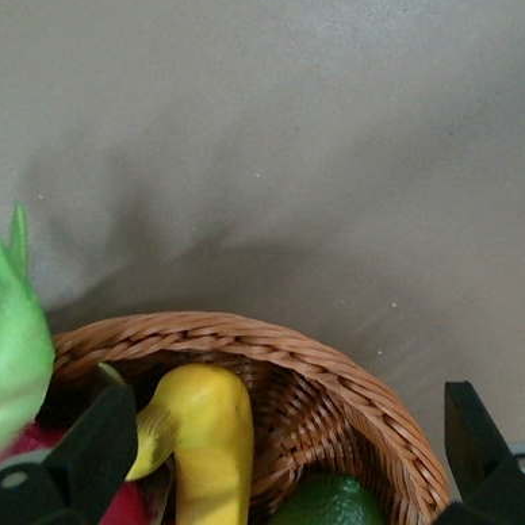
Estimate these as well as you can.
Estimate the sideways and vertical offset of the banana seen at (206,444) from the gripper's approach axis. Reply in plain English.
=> The alignment correction needed for the banana seen at (206,444) in the end effector's frame is 3.7 cm left and 4.3 cm down.
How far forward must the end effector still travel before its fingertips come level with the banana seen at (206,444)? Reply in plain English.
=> In the gripper's forward direction, the gap from the tips to the banana seen at (206,444) measures 4.2 cm.
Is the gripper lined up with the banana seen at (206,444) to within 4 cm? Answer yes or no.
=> no
